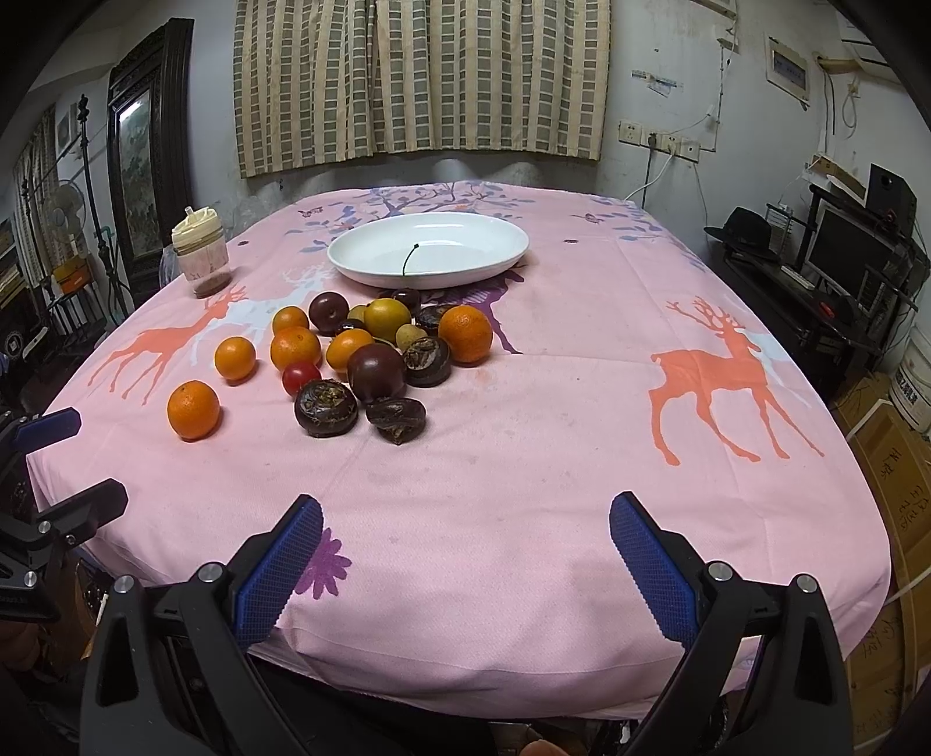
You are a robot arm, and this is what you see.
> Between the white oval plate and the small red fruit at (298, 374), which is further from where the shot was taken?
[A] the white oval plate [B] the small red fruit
A
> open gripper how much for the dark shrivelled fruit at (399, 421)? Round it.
3 cm.
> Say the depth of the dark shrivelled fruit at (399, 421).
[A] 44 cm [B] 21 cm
B
